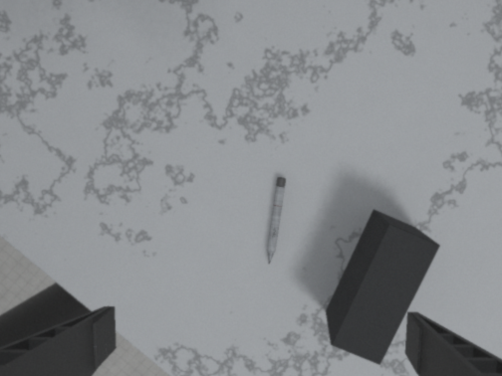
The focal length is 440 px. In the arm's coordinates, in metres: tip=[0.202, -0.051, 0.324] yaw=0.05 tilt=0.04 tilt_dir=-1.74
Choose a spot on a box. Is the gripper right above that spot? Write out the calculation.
Box: at (378, 285)
Where the gripper would land: (284, 207)
Gap right in the picture: about 0.082 m
Gap up in the picture: about -0.053 m
Picture right, in the arm's axes = (cos(yaw), sin(yaw)) = (cos(0.05), sin(0.05)) = (0.999, 0.050)
Picture up, in the arm's axes = (-sin(yaw), cos(yaw)) = (-0.050, 0.999)
Move = gap right * picture right + gap up * picture up = 0.082 * (0.999, 0.050) + (-0.053) * (-0.050, 0.999) = (0.085, -0.049) m
Target = tip + move = (0.202, -0.051) + (0.085, -0.049) = (0.287, -0.100) m
Distance to move = sqrt(0.085^2 + (-0.049)^2) = 0.098 m
Lined up (within 0.02 m)? 0.098 >= 0.02, so no
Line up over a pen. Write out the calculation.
Pen: at (275, 217)
Where the gripper would land: (284, 207)
Gap right in the picture: about -0.008 m
Gap up in the picture: about -0.009 m
Picture right, in the arm's axes = (cos(yaw), sin(yaw)) = (cos(0.05), sin(0.05)) = (0.999, 0.050)
Picture up, in the arm's axes = (-sin(yaw), cos(yaw)) = (-0.050, 0.999)
Move = gap right * picture right + gap up * picture up = -0.008 * (0.999, 0.050) + (-0.009) * (-0.050, 0.999) = (-0.008, -0.009) m
Target = tip + move = (0.202, -0.051) + (-0.008, -0.009) = (0.194, -0.060) m
Distance to move = sqrt((-0.008)^2 + (-0.009)^2) = 0.012 m
Already lined up (within 0.02 m)? 0.012 < 0.02, so yes
